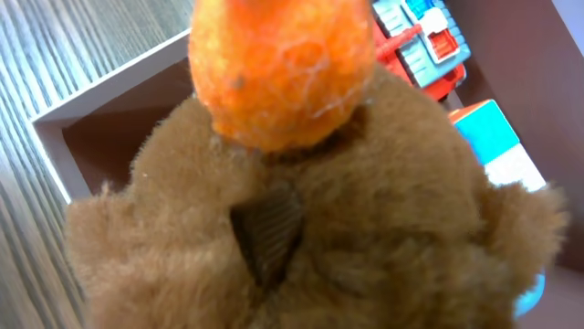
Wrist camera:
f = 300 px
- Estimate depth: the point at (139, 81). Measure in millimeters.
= 129
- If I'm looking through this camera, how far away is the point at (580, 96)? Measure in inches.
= 4.3
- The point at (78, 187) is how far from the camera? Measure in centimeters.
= 11.7
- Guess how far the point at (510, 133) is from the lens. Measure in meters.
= 0.136
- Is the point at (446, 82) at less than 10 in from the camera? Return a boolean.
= true
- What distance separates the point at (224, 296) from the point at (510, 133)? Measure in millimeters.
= 146
